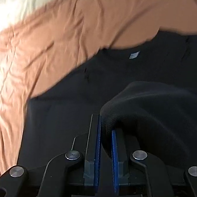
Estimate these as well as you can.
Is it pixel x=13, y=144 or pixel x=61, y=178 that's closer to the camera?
pixel x=61, y=178
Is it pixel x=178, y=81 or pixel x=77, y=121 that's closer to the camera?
pixel x=178, y=81
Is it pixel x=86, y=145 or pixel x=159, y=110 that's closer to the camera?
pixel x=86, y=145
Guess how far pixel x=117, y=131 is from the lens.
approximately 0.095 m
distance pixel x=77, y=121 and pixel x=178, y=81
approximately 0.156 m
